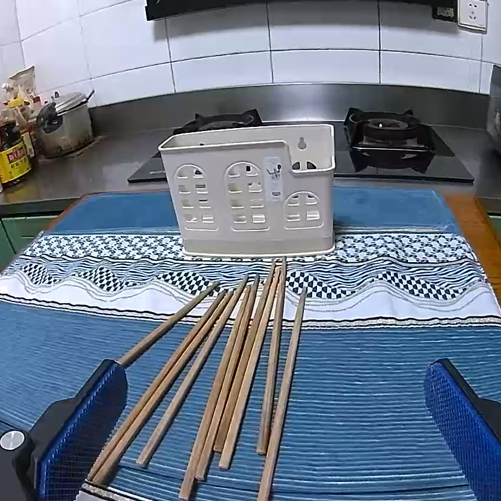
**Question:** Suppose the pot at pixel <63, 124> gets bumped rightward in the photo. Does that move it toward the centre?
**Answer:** yes

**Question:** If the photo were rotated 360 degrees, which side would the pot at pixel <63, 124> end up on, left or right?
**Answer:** left

